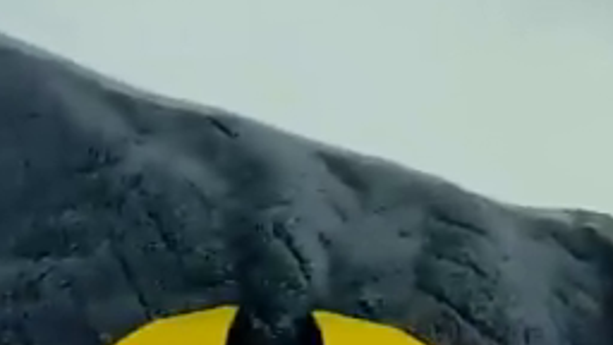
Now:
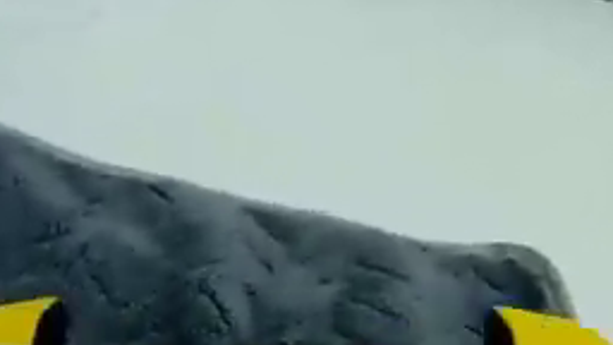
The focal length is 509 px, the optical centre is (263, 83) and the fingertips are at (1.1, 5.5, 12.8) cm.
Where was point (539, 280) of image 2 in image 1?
out of view
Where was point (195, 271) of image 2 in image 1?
[266, 213]
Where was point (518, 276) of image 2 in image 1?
[599, 246]
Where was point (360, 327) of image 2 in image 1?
[446, 286]
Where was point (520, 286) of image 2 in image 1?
[602, 256]
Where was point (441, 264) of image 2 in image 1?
[519, 226]
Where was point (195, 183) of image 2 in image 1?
[259, 120]
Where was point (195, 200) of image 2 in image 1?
[260, 137]
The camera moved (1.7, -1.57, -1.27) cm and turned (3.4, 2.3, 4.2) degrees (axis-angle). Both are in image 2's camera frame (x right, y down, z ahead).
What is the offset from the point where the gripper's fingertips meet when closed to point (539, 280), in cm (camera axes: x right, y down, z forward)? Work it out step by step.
Same point in image 1: out of view, so can't triangulate
Depth ≈ 15.7 cm
Right of the camera ≈ 10.1 cm
Down from the camera ≈ 7.2 cm
From the fingertips = (right, down, depth) - fingertips = (10.1, 7.2, 15.7) - (1.1, 5.5, 12.8) = (9.0, 1.7, 2.9) cm
Would the fingertips close on that exact spot? no
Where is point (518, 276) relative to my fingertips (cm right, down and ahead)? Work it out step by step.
Same point in image 1: (599, 246)
Lens distortion: too large to triangulate
Depth ≈ 16.5 cm
Right of the camera ≈ 9.6 cm
Down from the camera ≈ 7.3 cm
From the fingertips = (right, down, depth) - fingertips = (9.6, 7.3, 16.5) - (1.1, 5.5, 12.8) = (8.5, 1.8, 3.7) cm
Would the fingertips close on that exact spot? no
